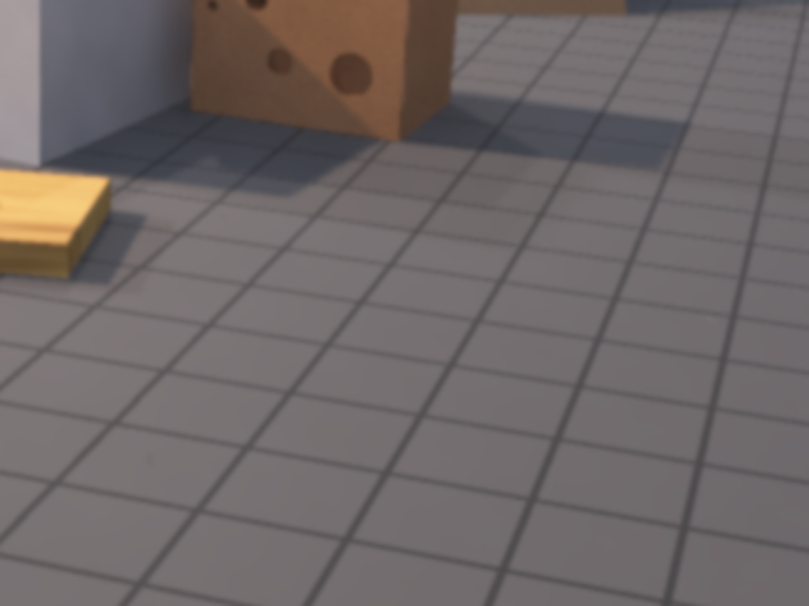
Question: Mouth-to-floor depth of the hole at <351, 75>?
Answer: About 8 mm

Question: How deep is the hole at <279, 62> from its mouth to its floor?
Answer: About 6 mm

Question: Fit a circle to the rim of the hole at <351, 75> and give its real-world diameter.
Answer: About 16 mm

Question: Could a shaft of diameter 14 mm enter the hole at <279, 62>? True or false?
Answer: False

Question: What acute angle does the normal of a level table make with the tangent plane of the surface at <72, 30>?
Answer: About 0°

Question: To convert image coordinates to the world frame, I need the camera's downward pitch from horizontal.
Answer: About 21°

